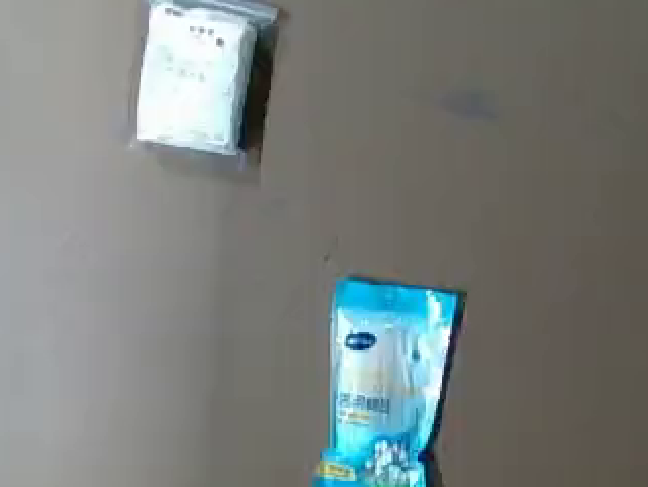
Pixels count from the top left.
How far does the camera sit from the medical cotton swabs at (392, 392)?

That's 0.598 metres.

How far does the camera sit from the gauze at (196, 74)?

That's 0.568 metres.

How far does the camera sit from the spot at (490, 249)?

That's 0.600 metres.

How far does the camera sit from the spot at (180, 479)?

That's 0.615 metres.

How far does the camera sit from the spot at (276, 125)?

That's 0.595 metres.

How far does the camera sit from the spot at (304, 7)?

That's 0.589 metres.

